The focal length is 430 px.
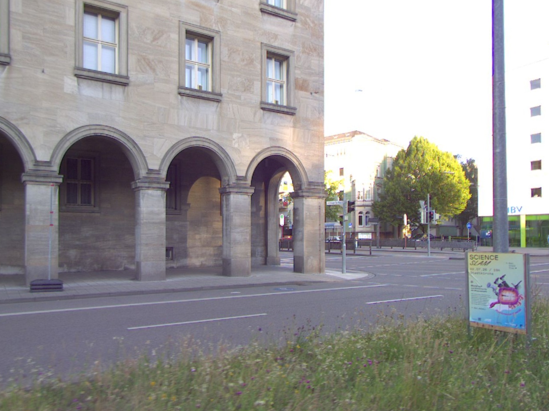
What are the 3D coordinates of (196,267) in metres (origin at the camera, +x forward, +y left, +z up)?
(17.72, 3.32, -2.54)

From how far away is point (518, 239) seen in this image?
55334mm

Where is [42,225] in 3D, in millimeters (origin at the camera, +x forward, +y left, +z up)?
(12277, 7101, -577)

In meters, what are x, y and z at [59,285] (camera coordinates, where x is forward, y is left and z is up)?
(11.59, 6.22, -2.22)

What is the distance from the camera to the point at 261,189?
2154cm

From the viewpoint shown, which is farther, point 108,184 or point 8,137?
point 108,184

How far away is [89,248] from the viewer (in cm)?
1631

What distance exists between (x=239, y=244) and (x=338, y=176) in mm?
52460

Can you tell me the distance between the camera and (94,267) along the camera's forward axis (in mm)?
16410

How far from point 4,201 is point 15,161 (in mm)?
1502

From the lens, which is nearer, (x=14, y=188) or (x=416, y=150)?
(x=14, y=188)

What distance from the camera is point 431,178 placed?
2496 inches

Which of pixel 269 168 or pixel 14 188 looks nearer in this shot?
pixel 14 188

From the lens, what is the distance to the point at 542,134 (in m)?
58.3

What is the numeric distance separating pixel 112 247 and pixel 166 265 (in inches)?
98.2

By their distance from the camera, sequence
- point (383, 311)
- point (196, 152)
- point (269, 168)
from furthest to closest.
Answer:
point (269, 168) → point (196, 152) → point (383, 311)

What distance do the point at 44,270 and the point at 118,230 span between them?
4895 mm

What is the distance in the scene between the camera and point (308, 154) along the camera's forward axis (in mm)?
18944

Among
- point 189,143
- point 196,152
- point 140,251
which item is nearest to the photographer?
point 140,251

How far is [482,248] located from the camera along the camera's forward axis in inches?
230

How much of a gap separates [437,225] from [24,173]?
3037 inches

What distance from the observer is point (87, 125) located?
521 inches

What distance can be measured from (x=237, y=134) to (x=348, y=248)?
2479cm
